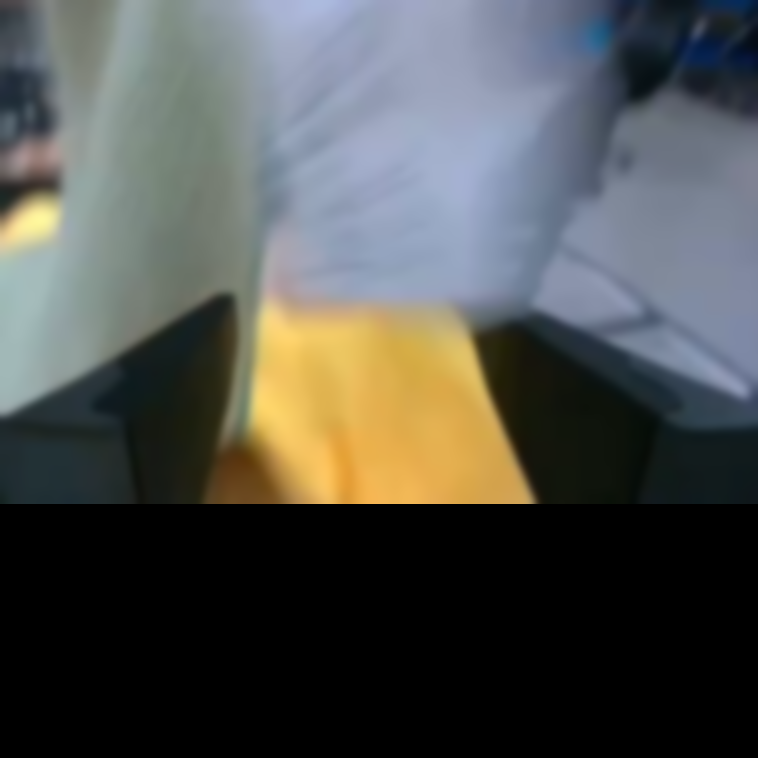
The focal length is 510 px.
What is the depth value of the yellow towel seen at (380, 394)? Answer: 0.272 m
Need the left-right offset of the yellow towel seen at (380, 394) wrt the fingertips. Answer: right: 0.029 m
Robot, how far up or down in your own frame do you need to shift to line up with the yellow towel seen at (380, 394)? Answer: down: 0.122 m
